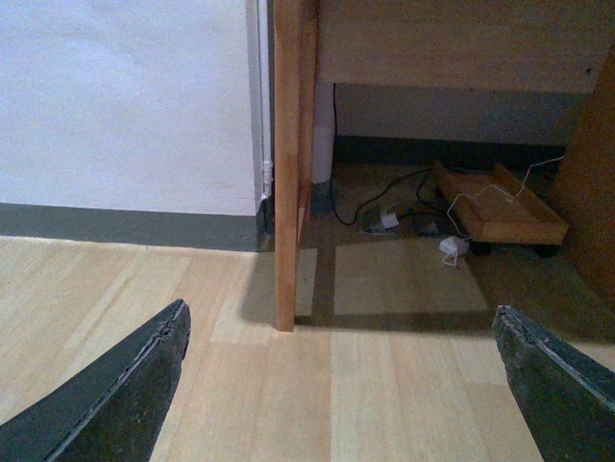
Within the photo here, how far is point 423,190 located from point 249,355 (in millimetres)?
925

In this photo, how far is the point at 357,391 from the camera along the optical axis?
66.7cm

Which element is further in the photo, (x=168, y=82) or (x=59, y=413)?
(x=168, y=82)

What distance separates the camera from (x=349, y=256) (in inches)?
40.30

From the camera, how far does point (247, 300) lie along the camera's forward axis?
0.863 m

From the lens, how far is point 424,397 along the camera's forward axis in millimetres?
657

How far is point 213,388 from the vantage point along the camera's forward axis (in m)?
0.664

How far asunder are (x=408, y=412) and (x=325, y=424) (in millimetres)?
141

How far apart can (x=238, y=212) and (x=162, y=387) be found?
1.137 metres

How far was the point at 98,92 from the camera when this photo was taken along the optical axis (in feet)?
3.408

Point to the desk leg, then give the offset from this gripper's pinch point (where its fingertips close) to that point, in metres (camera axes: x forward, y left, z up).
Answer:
(289, 192), offset (0.553, 0.038, 0.097)

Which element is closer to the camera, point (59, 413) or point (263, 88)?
point (59, 413)

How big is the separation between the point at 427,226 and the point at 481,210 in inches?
6.43

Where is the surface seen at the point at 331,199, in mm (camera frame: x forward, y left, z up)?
(1277, -79, 122)

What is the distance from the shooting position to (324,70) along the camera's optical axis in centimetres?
93.7

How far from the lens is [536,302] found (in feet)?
2.906

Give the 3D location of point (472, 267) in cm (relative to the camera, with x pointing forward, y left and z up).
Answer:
(99.7, -43.1, -8.0)

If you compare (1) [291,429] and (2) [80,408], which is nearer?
(2) [80,408]
